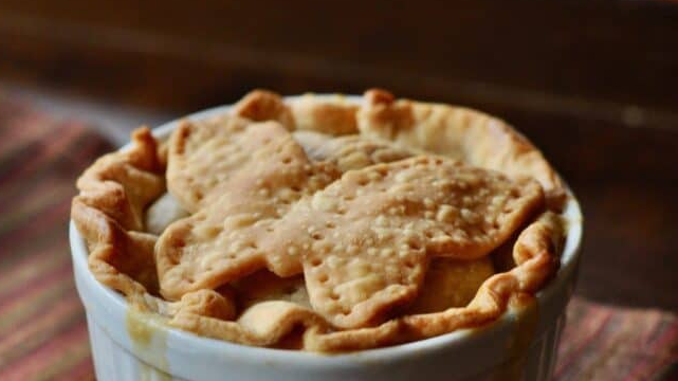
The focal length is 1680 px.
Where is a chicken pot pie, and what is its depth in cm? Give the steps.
Position in the image: (326, 221)
Endpoints: (76, 225), (559, 217)
Span in the image = √((559 − 76)² + (225 − 217)²) = 483 px
True span ≈ 10.0 cm
Distance = focal length × true span ÷ span in the image = 1680 × 10.0 ÷ 483 = 34.8 cm
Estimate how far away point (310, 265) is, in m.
0.338
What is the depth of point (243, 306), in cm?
34.0
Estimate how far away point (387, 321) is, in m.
0.329
